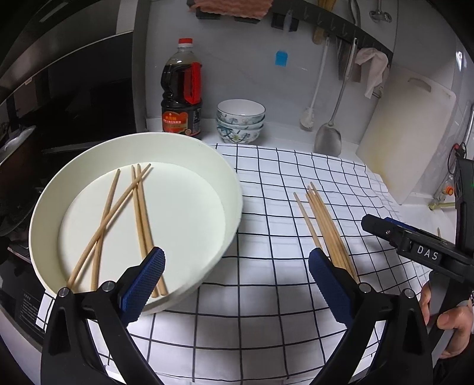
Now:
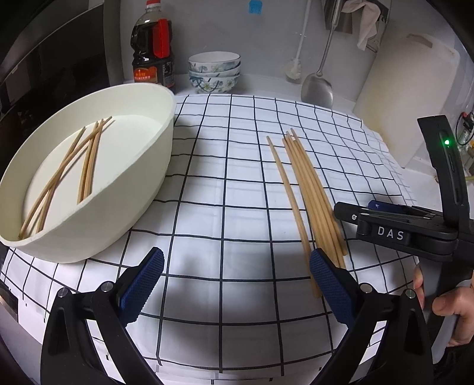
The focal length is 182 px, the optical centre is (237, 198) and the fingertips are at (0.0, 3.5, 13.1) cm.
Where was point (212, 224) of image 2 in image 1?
[266, 274]
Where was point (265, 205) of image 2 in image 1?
[301, 256]
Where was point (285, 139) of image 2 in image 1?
[308, 194]
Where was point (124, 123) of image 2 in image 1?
[165, 173]
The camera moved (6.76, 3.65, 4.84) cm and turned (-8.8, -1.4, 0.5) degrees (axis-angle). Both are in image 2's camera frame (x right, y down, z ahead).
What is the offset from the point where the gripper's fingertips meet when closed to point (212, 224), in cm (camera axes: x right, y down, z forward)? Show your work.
In image 1: (266, 274)
Lens distortion: small
Corrected for the turn = (266, 274) rotated by (8.8, 1.4, -0.5) degrees = (270, 243)
Parallax in x = 270 - 212 = 58 px
Pixels from centre = 270 - 237 = 33 px
Depth = (focal length × move right - pixels from centre × move ahead) / parallax = (182 × 6.76 - 33 × 4.84) / 58 = (1230.32 - 159.72) / 58 = 1070.6 / 58 = 18.5 cm
Right of the camera = (x - centre x) × depth / focal length = (212 - 237) × 18.5 / 182 = -2.5 cm
Down from the camera = (y - centre y) × depth / focal length = (224 - 198) × 18.5 / 182 = 2.6 cm
From the fingertips = (right, down, depth) - fingertips = (-2.5, 2.6, 18.5) - (0.0, 3.5, 13.1) = (-2.5, -0.9, 5.4) cm
Between the fingers? no
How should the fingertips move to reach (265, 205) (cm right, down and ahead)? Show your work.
In image 1: (301, 256)
Lens distortion: too large to triangulate
Depth ≈ 19.9 cm
Right of the camera = (x - centre x) × depth / focal length = (265 - 237) × 19.9 / 182 = 3.1 cm
Down from the camera = (y - centre y) × depth / focal length = (205 - 198) × 19.9 / 182 = 0.8 cm
From the fingertips = (right, down, depth) - fingertips = (3.1, 0.8, 19.9) - (0.0, 3.5, 13.1) = (3.1, -2.7, 6.8) cm
Between the fingers? no
